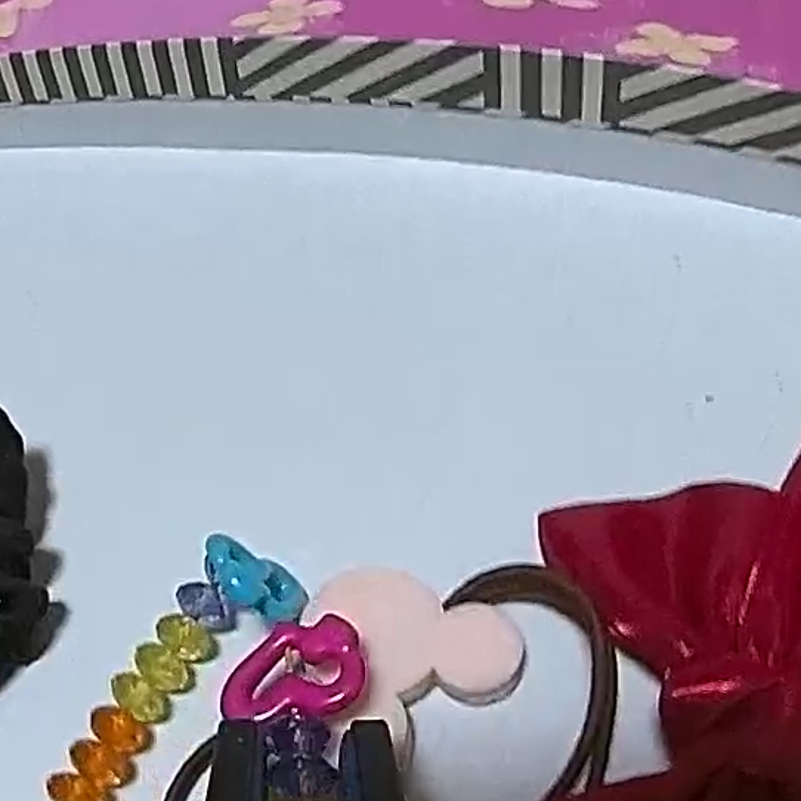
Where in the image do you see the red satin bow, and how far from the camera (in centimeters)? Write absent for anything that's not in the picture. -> <794, 566>, 12.2 cm
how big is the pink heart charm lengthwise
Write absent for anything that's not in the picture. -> 2.1 cm.
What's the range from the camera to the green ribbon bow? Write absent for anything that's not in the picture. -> absent
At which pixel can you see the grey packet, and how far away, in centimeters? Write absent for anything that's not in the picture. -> absent
